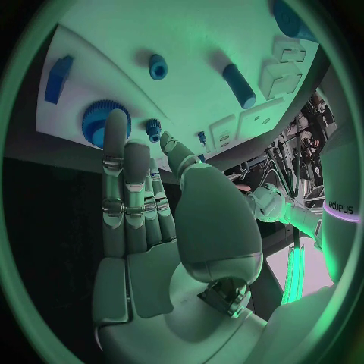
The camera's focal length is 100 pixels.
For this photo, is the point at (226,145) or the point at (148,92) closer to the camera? The point at (148,92)
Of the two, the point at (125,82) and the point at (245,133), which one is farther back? The point at (245,133)
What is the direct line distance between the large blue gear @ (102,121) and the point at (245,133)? About 30.5 cm
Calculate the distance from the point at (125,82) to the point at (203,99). About 9.4 cm
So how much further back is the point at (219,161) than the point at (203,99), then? About 30.7 cm
